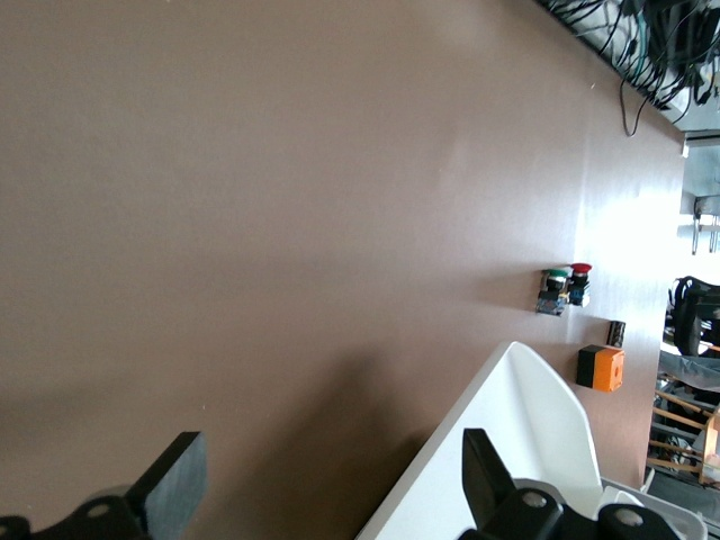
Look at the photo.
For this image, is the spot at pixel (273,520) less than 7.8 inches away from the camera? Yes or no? No
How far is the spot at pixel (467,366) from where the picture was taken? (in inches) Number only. 23.9
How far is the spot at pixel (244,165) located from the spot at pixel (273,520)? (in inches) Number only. 12.8
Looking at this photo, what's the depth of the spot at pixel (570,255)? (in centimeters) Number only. 81.2
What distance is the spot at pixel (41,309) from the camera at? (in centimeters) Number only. 26.6
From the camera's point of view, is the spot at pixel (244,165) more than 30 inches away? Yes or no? No
